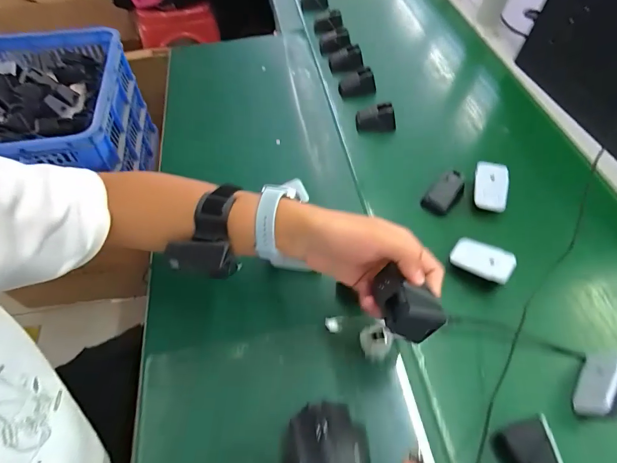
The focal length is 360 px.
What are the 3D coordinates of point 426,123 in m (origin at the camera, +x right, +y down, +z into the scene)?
(0.457, -0.419, 1.383)

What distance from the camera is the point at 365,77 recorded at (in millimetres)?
665

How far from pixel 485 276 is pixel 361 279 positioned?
0.181 m

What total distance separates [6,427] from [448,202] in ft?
1.704

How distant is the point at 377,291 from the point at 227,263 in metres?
0.139

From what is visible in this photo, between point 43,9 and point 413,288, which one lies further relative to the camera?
point 43,9

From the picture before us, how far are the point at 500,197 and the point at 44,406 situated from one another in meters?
0.567

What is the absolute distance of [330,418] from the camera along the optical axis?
34.3cm

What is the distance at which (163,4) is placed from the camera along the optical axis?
1.388m

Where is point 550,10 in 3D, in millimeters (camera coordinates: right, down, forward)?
(466, -425, 675)

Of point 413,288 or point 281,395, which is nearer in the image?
point 413,288

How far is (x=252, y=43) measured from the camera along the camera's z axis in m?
0.752

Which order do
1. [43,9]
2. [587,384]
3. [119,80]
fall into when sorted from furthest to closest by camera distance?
[43,9] → [119,80] → [587,384]

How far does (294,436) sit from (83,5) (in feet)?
7.685

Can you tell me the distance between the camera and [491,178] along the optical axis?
51.6 cm

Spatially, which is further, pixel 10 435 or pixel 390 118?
pixel 390 118

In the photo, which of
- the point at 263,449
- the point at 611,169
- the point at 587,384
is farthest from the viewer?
the point at 263,449

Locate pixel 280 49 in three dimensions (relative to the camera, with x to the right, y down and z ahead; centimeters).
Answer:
(-5.9, -37.9, 73.8)

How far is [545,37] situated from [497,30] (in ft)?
0.447

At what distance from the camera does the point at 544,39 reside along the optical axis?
0.691m

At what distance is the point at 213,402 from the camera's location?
0.642 metres

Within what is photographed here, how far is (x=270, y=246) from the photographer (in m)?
0.356

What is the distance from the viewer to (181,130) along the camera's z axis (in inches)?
30.43
